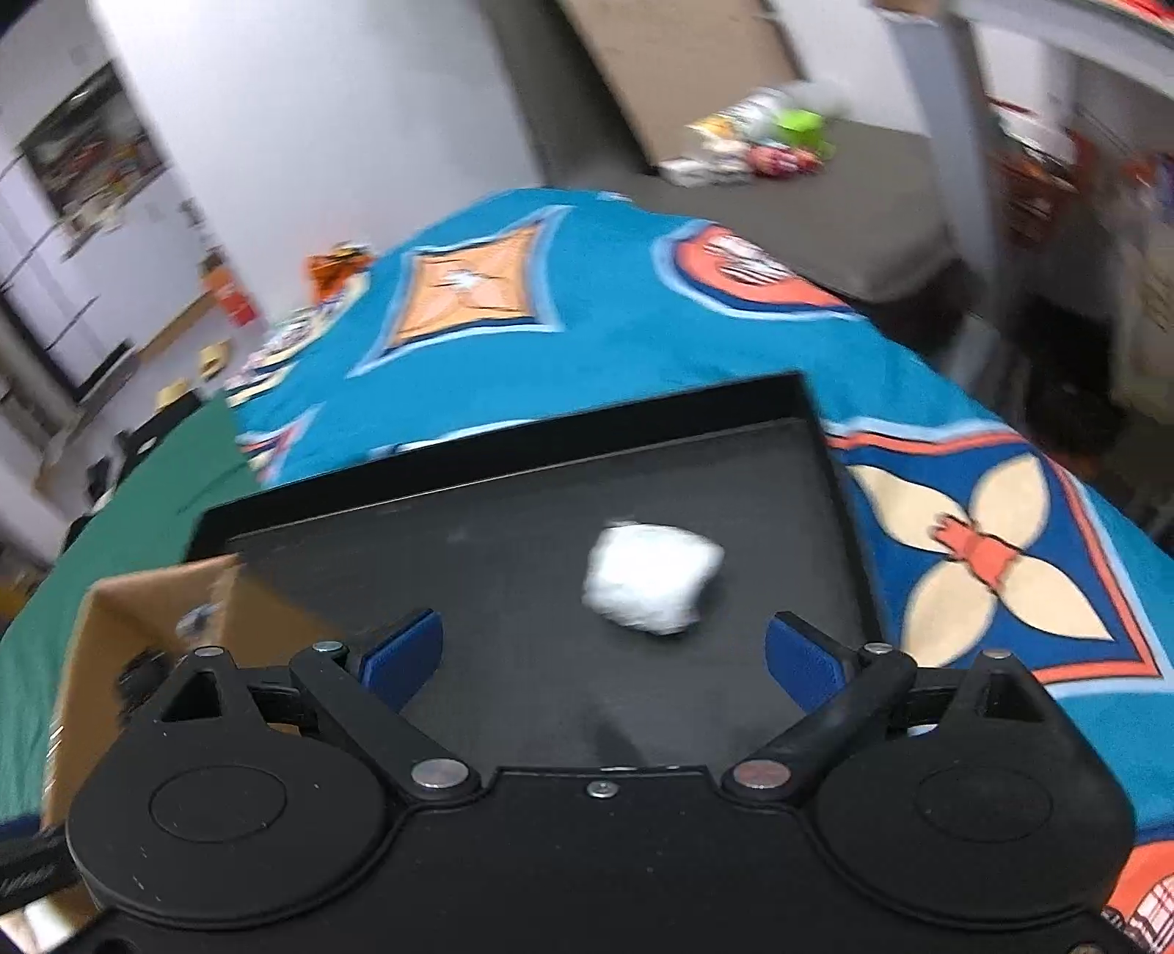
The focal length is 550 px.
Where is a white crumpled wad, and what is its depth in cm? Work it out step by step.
Location: (651, 588)
Endpoints: (635, 630), (665, 525)
Apparent size = √((665 − 635)² + (630 − 525)²) = 109 px
Physical size ≈ 4.4 cm
Depth = focal length × physical size ÷ apparent size = 550 × 4.4 ÷ 109 = 22.2 cm
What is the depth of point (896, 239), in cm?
38.7
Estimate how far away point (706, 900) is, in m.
0.038
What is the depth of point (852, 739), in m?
0.064
